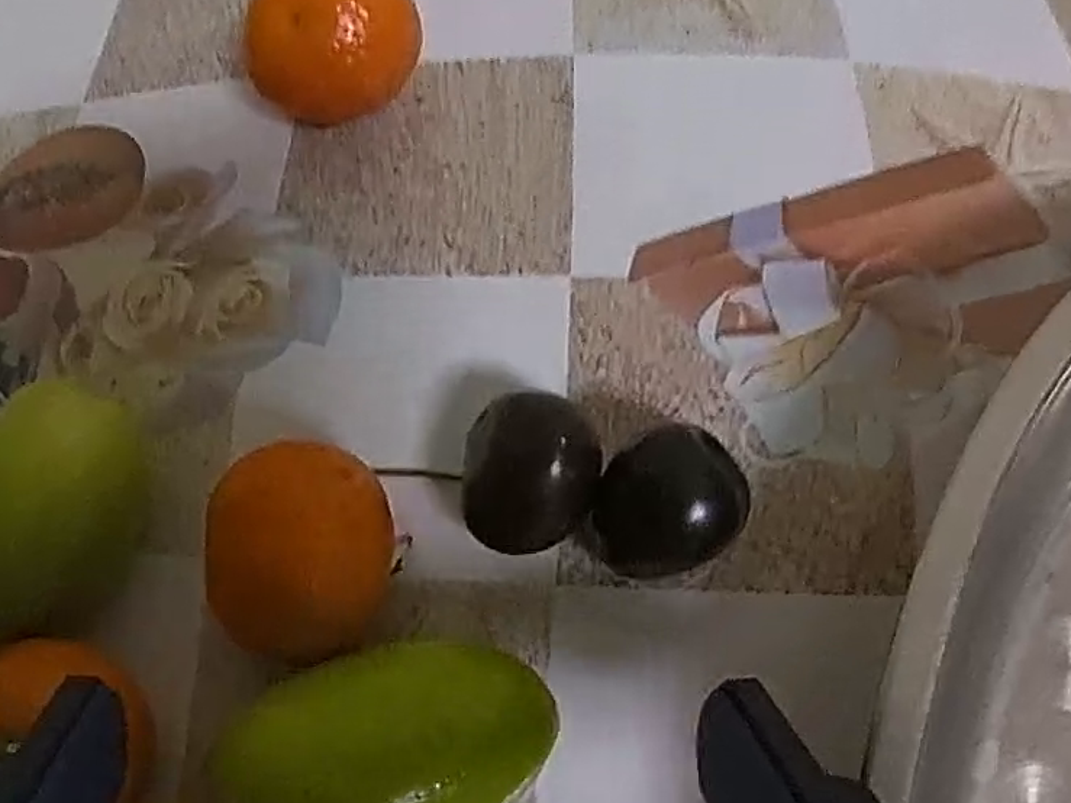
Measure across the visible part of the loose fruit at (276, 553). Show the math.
True size ≈ 3.2 cm
Edges: (203, 553), (399, 553)
Size in pixels = 399 − 203 = 196 px
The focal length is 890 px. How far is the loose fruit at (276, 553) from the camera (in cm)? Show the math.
Distance = focal length × true size ÷ size in pixels = 890 × 3.2 ÷ 196 = 14.5 cm
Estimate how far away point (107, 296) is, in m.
0.199
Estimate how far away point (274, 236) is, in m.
0.194
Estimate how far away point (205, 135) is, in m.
0.210
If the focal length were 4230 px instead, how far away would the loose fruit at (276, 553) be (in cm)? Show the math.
Distance = focal length × true size ÷ size in pixels = 4230 × 3.2 ÷ 196 = 69.1 cm
